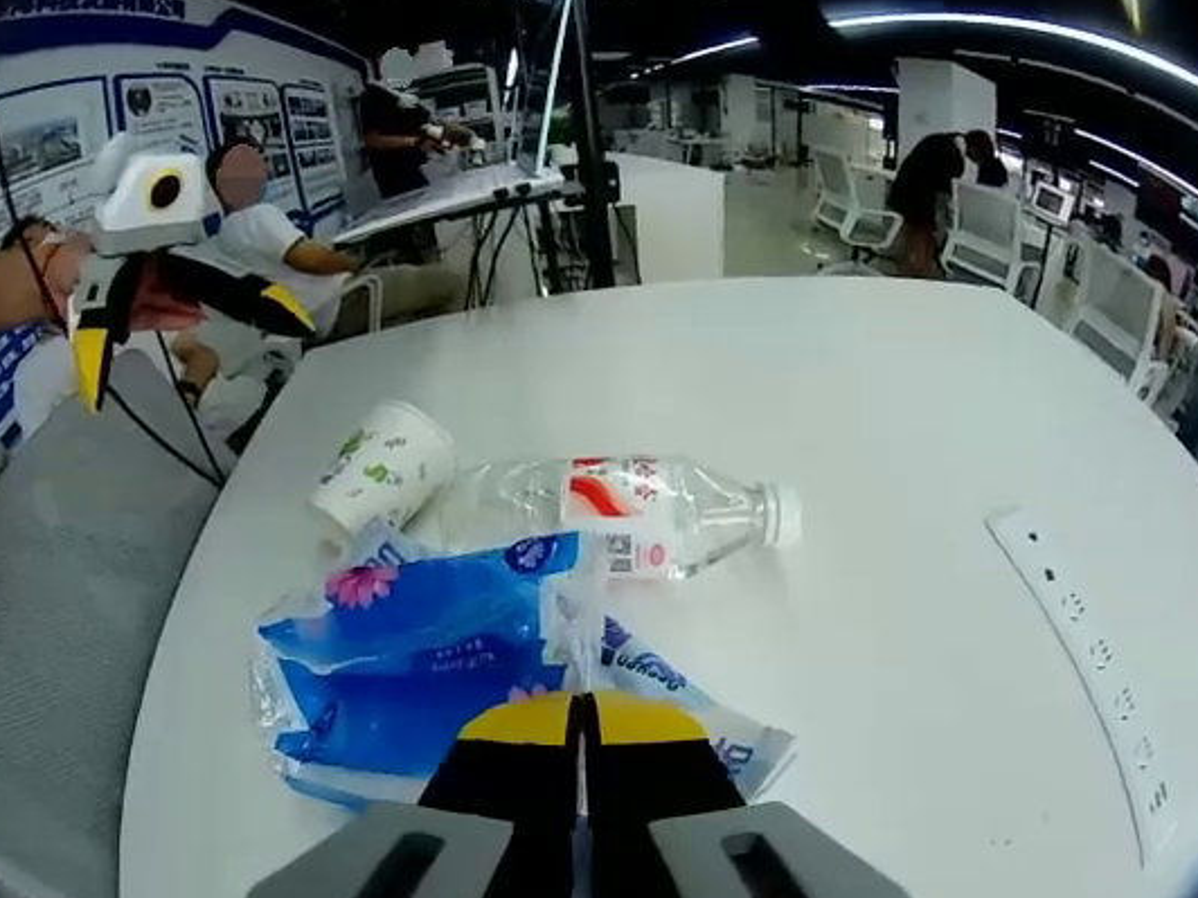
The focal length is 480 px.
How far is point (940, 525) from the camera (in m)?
0.236
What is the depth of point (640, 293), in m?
0.543
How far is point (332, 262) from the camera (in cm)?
131.4
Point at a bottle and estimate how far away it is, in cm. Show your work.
Pixel: (669, 514)
Edge pixels: (617, 458), (617, 575)
Size in the image = 575 - 458 = 117 px
True size ≈ 5.5 cm
Depth = focal length × true size / size in the image = 480 × 5.5 / 117 = 22.6 cm
